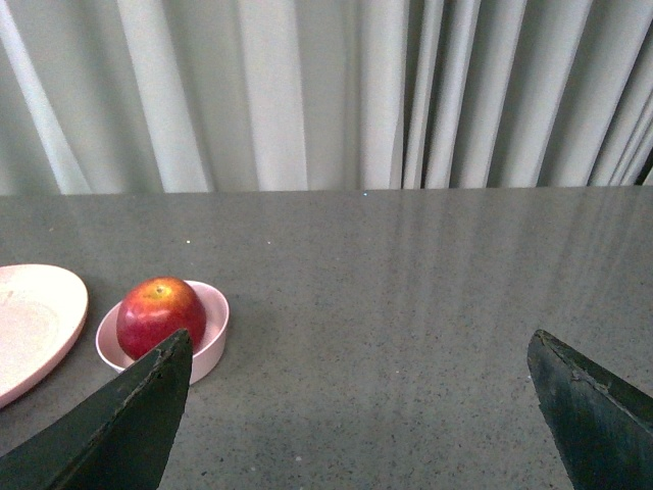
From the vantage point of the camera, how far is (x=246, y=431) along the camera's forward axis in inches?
13.27

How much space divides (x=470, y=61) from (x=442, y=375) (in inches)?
18.60

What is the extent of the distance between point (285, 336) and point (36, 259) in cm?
38.9

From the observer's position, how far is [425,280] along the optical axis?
1.681ft

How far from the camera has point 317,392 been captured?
0.369 meters

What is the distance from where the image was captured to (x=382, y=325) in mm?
444

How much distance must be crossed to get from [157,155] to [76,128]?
0.132m

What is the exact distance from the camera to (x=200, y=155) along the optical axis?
711 mm

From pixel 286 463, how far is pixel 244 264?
11.20 inches

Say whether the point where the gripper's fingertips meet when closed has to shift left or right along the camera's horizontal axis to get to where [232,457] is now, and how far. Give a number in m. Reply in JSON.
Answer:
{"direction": "left", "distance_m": 0.082}

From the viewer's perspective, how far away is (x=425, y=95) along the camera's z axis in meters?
0.618

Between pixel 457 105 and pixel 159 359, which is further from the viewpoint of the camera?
pixel 457 105

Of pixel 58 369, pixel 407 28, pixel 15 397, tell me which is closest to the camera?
pixel 15 397

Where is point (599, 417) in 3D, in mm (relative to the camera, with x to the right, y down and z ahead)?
(52, 32, 77)

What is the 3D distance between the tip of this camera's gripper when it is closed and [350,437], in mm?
267

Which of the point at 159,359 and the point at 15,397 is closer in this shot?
the point at 159,359

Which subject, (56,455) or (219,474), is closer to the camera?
(56,455)

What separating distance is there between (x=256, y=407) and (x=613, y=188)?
763 mm

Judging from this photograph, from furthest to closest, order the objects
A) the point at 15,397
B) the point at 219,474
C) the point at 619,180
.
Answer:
the point at 619,180 > the point at 15,397 > the point at 219,474

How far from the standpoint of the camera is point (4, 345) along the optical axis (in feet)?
1.358

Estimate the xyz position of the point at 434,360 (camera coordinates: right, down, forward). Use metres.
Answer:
(0.106, 0.109, 0.400)

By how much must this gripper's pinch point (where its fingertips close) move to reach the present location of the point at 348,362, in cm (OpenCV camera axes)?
(1.3, 8.8, 29.8)

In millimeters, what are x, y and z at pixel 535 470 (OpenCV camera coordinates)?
(159, 168, 307)

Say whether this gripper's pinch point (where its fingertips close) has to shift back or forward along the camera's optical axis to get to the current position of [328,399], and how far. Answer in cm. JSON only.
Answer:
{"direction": "forward", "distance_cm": 26.2}

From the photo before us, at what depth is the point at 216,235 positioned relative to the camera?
2.007 feet

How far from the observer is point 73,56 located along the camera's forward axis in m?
0.616

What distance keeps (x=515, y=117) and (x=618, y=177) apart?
0.229m
